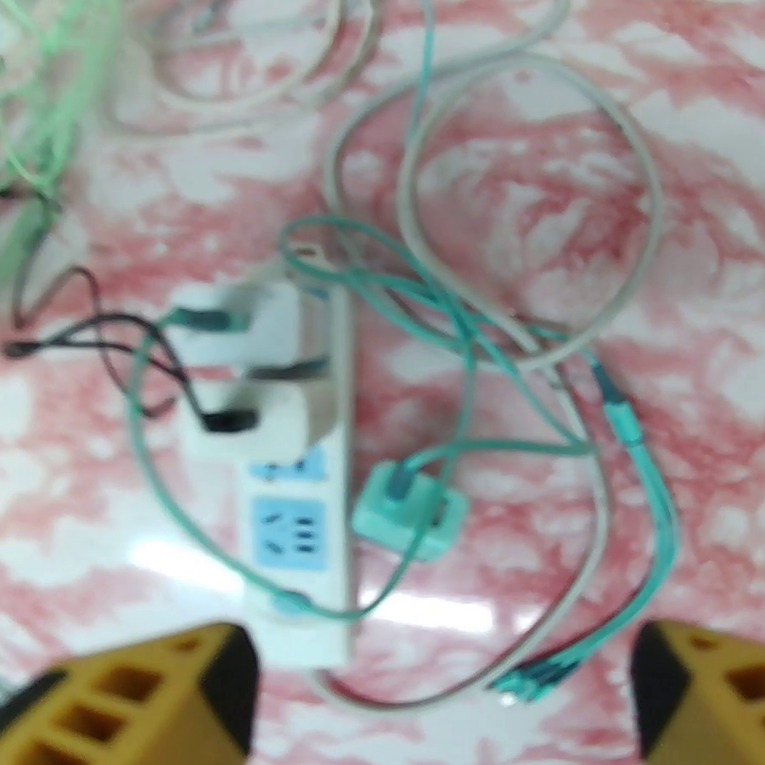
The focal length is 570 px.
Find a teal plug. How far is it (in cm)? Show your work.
Location: (407, 510)
Edges: (361, 491), (458, 533)
Size in pixels = √((458 - 361)² + (533 - 491)²) = 106 px
Actual size ≈ 4.6 cm
Depth = focal length · actual size / size in pixels = 570 · 4.6 / 106 = 24.7 cm
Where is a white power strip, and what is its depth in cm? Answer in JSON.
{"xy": [303, 558], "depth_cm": 23.8}
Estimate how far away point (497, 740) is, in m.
0.275
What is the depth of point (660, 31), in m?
0.256
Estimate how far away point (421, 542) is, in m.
0.235
